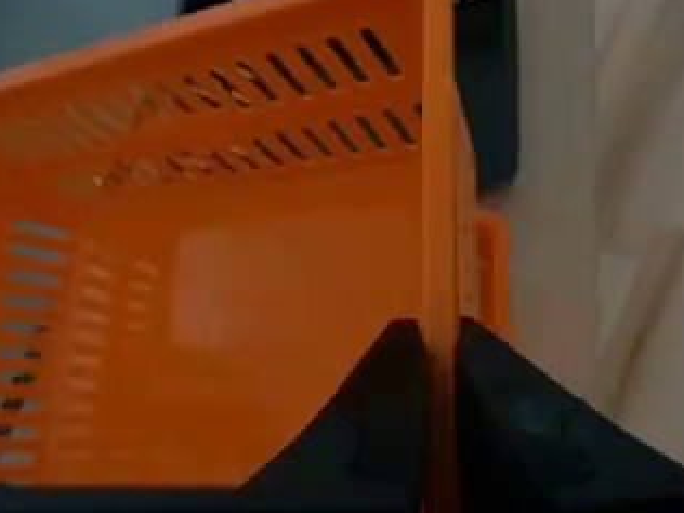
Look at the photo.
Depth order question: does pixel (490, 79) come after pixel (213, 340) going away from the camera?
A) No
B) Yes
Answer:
B
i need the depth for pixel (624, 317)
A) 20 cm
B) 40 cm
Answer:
B
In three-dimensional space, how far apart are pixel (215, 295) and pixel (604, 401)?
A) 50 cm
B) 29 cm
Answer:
B
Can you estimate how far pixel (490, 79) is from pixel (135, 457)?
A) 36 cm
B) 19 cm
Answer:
B
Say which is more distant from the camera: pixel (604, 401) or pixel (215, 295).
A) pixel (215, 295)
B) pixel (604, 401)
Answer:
B
